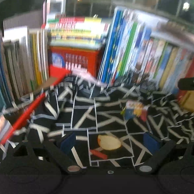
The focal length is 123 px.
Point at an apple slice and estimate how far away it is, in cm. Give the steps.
Position in the image: (109, 142)
Opposite edges: (98, 142), (121, 142)
Apparent size = 121 - 98 = 23 px
Physical size: about 5.9 cm
Distance from the camera = focal length * physical size / apparent size = 123 * 5.9 / 23 = 31.6 cm
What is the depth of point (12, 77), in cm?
26.7
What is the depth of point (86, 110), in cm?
37.5
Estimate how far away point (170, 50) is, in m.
0.386
